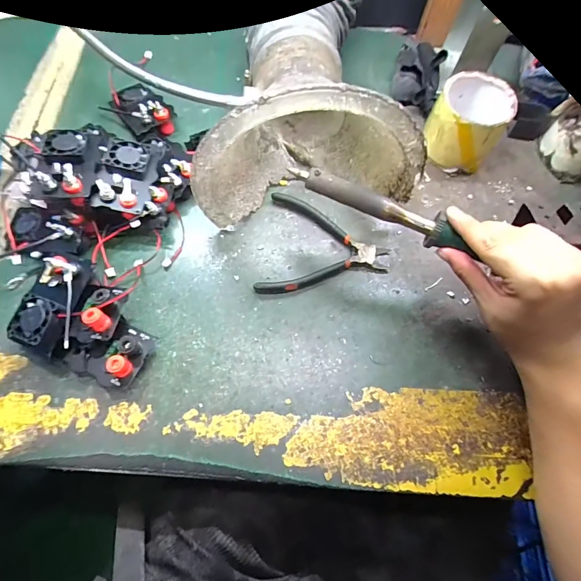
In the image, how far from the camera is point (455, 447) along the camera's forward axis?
1.097ft

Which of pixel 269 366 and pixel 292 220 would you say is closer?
pixel 269 366

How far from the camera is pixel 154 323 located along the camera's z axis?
0.369m

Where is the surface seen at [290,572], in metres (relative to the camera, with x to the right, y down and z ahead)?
(0.000, 0.275, 0.359)

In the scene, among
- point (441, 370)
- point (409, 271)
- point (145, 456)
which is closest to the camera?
point (145, 456)

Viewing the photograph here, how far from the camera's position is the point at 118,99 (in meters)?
0.442

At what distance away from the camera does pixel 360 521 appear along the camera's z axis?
0.441 metres

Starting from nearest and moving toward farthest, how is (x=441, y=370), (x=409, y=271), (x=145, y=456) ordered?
(x=145, y=456) → (x=441, y=370) → (x=409, y=271)

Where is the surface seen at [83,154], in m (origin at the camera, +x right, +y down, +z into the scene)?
(-0.207, -0.137, 0.369)

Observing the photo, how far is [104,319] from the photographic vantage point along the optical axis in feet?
1.078

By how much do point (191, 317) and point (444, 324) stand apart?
0.259 metres

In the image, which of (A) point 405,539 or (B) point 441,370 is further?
(A) point 405,539

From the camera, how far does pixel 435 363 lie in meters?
0.367

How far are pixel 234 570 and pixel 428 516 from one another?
250mm

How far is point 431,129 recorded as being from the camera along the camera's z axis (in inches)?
16.99

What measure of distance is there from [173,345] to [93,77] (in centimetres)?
38.4

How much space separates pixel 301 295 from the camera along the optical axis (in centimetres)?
38.4

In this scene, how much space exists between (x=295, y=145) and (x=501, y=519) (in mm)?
493

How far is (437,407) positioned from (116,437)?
29.5cm

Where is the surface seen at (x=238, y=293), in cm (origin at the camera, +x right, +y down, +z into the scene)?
(-5.5, 0.3, 38.5)

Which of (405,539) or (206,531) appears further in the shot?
(405,539)

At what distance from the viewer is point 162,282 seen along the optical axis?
1.268ft

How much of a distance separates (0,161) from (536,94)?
66.3 cm
